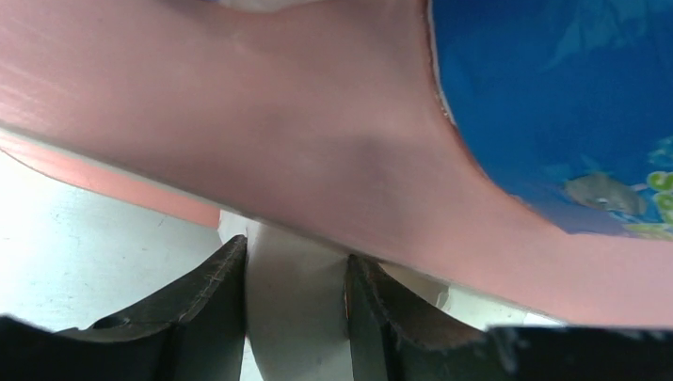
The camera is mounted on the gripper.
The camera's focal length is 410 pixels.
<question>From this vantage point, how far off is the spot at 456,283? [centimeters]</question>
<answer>I'd estimate 9.8cm.</answer>
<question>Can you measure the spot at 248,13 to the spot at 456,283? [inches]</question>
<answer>About 2.9in, straight-line.</answer>
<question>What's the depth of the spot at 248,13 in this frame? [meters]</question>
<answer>About 0.069m from the camera.</answer>
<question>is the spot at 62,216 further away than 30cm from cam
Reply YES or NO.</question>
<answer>NO</answer>
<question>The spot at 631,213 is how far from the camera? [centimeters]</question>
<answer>Roughly 8.4cm.</answer>
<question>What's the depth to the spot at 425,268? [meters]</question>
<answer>0.093m from the camera.</answer>
